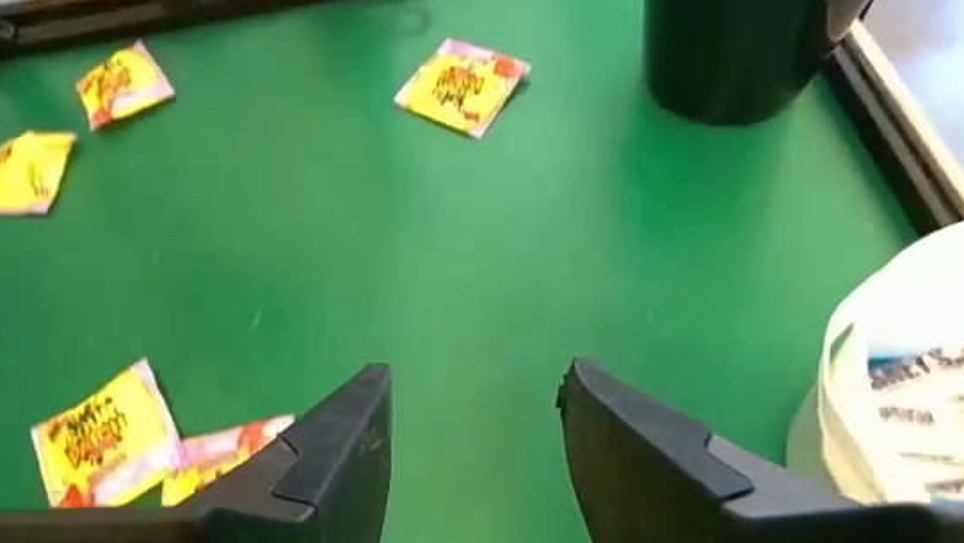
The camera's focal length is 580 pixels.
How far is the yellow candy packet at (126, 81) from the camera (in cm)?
51.1
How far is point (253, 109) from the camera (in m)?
0.486
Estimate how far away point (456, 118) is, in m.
0.443
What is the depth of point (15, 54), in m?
0.571
